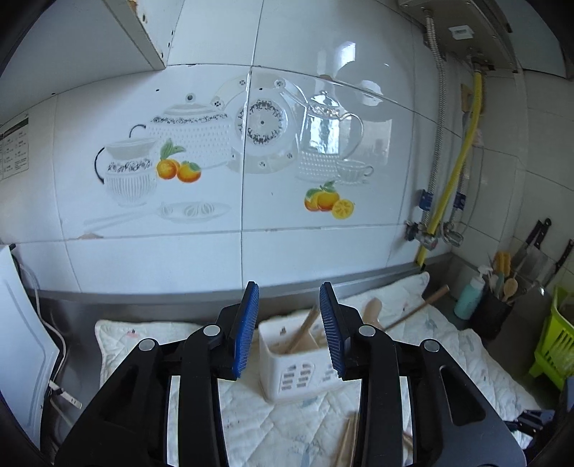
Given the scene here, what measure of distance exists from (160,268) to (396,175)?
46.5 cm

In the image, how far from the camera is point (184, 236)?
0.308 meters

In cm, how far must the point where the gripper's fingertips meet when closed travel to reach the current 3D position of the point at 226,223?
21.9

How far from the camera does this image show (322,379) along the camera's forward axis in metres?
0.269

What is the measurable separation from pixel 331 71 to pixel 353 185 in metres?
0.202

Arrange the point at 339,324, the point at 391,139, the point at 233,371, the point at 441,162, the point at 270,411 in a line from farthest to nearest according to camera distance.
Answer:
the point at 441,162 > the point at 391,139 > the point at 270,411 > the point at 339,324 > the point at 233,371

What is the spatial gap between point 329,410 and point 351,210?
0.347 meters

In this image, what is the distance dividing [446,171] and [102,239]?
74.5 centimetres

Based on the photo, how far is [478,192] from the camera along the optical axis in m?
0.482

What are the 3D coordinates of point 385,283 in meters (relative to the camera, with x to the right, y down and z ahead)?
(0.222, 0.118, 0.468)

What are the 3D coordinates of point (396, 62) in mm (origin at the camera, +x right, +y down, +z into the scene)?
(212, -336, 303)

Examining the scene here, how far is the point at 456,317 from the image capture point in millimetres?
464

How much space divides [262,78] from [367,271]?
1.396 ft

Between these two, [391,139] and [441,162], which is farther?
[441,162]

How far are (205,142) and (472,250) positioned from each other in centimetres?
74.6

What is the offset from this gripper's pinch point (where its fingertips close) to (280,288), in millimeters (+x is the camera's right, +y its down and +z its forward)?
(-16, 66, 261)

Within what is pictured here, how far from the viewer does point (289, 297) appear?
0.387m

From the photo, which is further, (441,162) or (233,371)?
(441,162)

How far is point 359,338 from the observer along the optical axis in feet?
0.238

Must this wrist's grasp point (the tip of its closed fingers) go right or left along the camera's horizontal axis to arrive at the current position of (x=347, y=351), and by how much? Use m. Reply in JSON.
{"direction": "right", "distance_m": 0.021}

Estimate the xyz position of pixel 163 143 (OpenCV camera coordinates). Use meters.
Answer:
(-0.170, -0.120, 0.248)

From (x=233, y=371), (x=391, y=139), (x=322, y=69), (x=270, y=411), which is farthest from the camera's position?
(x=391, y=139)

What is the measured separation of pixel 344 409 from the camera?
0.259 metres

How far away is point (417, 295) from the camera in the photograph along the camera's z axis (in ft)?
1.739

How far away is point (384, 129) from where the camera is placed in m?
0.351

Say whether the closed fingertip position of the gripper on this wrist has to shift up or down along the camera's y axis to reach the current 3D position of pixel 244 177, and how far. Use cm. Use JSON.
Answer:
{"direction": "up", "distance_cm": 11.3}

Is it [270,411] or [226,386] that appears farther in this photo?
[226,386]
